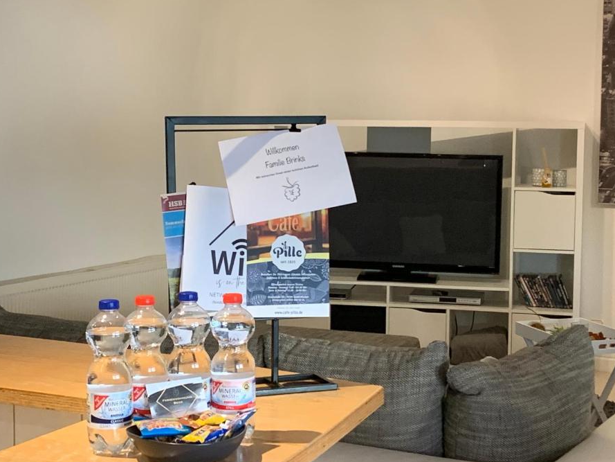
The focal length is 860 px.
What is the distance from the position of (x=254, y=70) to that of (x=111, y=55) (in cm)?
140

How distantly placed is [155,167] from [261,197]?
351 cm

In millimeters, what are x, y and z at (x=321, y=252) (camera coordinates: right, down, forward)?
(27, 42, 1694)

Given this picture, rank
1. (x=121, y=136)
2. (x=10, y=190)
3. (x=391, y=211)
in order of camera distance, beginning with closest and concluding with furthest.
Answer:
(x=10, y=190)
(x=121, y=136)
(x=391, y=211)

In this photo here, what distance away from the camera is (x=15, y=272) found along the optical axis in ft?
13.3

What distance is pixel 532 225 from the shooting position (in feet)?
17.3

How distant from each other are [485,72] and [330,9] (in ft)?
3.93

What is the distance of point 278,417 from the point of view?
1473 millimetres

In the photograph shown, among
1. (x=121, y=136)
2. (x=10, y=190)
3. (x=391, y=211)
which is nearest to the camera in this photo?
(x=10, y=190)

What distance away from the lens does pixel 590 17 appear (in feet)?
17.8

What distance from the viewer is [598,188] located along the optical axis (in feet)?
17.8

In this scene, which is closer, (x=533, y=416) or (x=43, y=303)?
(x=533, y=416)

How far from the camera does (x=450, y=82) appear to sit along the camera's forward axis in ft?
19.0

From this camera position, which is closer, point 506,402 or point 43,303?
point 506,402

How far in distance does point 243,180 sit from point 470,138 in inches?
171

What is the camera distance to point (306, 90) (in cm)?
613

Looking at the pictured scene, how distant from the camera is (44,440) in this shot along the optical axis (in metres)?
1.31

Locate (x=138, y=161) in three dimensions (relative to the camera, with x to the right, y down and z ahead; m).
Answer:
(-0.96, -0.40, 4.89)

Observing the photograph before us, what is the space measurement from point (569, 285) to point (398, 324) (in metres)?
1.10

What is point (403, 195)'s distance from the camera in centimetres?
558

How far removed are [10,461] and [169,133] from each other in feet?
2.34

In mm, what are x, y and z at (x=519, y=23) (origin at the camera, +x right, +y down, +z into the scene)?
(1381, -1350, 5615)

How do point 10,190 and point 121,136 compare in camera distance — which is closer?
point 10,190
